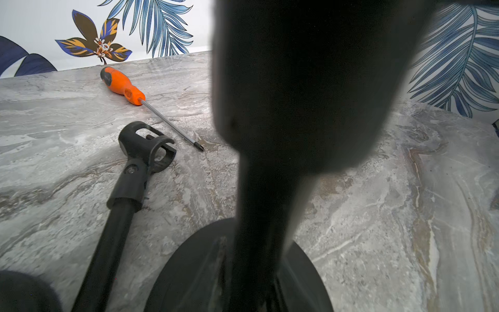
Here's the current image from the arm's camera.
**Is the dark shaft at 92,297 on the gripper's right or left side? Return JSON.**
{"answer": "left"}

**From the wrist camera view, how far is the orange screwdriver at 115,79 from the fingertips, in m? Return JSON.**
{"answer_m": 0.315}

